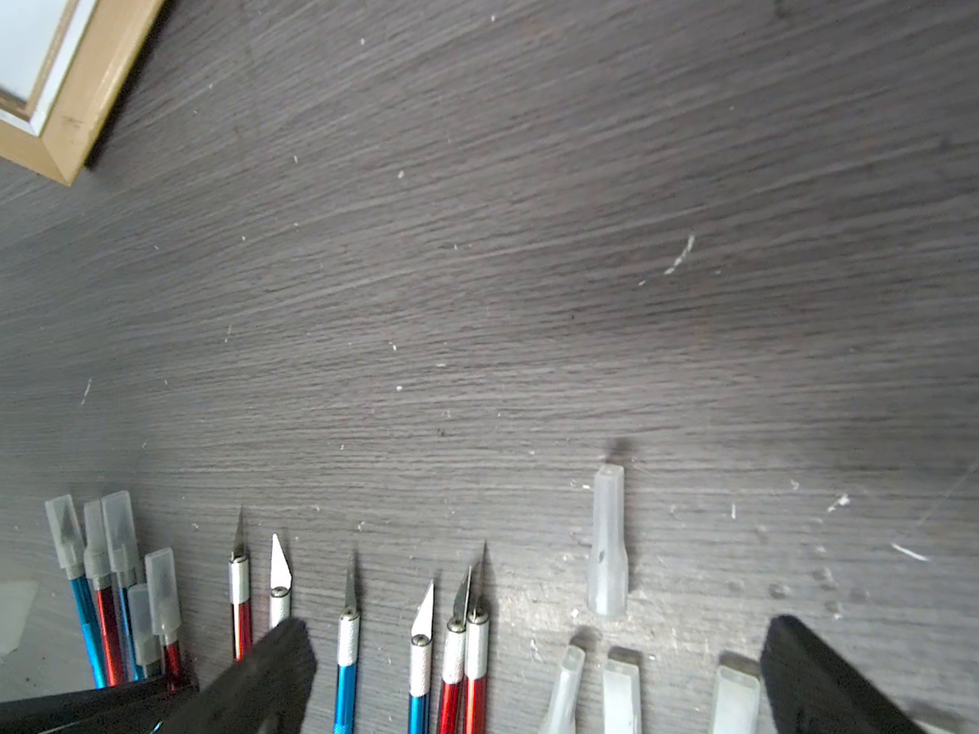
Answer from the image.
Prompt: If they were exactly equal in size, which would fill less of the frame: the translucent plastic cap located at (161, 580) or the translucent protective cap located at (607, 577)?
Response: the translucent plastic cap

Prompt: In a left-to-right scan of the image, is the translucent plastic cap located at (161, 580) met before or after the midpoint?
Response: before

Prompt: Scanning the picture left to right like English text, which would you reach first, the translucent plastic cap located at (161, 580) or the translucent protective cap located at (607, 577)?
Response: the translucent plastic cap

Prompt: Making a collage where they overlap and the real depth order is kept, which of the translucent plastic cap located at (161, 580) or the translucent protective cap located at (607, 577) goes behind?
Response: the translucent plastic cap

